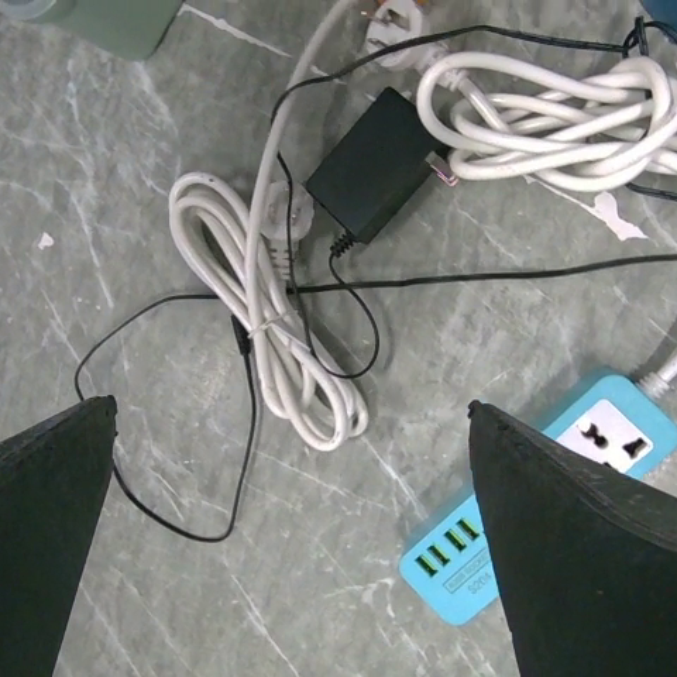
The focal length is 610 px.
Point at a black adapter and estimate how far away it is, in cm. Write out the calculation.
Location: (367, 177)
Edges: (343, 137), (410, 196)
Size in pixels = sqrt((410 - 343)**2 + (196 - 137)**2) = 89 px
Physical size ~ 4.8 cm
Depth = focal length * physical size / size in pixels = 610 * 4.8 / 89 = 32.9 cm
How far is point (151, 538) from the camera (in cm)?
41.3
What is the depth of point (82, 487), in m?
0.130
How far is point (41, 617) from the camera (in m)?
0.111
